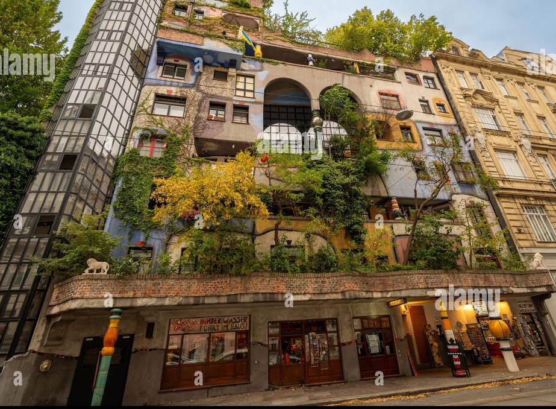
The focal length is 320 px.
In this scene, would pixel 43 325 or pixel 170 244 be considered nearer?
pixel 43 325

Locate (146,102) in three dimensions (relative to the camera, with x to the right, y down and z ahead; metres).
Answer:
(-7.96, -6.23, 19.05)

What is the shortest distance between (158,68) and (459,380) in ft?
76.1

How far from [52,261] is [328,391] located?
11.7 m

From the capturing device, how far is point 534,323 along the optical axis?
1817cm

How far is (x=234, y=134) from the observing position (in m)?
19.5

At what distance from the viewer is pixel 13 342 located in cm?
1271

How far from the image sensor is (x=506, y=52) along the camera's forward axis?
27792 mm

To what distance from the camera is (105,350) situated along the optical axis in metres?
10.7

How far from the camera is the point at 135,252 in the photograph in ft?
50.8

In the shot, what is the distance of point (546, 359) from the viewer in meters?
16.3

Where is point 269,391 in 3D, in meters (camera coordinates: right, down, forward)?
(-0.31, 7.65, 14.19)

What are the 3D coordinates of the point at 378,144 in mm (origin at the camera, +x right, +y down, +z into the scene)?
(6904, -4174, 21208)

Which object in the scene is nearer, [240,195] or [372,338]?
[240,195]

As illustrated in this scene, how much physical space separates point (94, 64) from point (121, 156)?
6127mm

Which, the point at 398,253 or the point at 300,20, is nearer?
the point at 398,253

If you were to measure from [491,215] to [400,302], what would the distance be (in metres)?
9.27

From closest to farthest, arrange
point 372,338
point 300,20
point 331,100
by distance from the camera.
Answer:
1. point 372,338
2. point 331,100
3. point 300,20

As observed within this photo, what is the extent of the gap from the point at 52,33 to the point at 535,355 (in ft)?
116

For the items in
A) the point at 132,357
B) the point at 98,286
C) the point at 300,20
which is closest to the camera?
the point at 98,286

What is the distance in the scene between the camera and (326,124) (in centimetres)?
2127

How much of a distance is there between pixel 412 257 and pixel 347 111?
1000cm

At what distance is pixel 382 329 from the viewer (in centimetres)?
1669
